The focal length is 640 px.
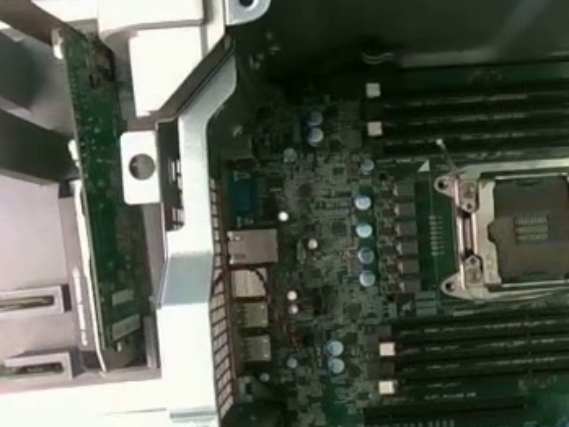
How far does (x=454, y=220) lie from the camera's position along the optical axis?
34.6 centimetres

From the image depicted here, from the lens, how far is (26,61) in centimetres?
38.1

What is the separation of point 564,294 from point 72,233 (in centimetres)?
25.5

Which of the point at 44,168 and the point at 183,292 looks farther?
the point at 44,168

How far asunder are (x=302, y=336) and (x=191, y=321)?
0.499 ft

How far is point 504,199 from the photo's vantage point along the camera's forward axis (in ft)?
1.128

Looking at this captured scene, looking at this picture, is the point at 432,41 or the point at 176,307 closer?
the point at 176,307

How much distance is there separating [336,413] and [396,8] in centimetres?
21.3

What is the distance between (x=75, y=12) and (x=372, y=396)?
0.239m

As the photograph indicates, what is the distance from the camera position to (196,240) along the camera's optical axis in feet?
0.730

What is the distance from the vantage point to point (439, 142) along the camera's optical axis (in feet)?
1.145

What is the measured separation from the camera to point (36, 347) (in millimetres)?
371

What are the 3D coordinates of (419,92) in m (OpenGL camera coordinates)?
(0.074, 0.066, -0.349)

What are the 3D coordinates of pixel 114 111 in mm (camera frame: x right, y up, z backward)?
(-85, 51, -338)

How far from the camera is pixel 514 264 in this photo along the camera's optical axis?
13.43 inches

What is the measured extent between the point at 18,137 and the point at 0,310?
0.102m

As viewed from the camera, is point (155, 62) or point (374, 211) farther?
point (374, 211)

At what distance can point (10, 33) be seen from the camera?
0.384 metres

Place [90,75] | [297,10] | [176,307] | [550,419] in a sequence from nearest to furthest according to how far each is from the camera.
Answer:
[176,307] → [297,10] → [90,75] → [550,419]

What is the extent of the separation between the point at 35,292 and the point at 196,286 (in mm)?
180

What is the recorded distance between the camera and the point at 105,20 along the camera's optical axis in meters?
0.218

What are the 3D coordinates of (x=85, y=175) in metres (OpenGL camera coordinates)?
(-0.088, 0.017, -0.300)

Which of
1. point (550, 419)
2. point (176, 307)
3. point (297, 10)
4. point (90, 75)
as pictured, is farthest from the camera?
point (550, 419)
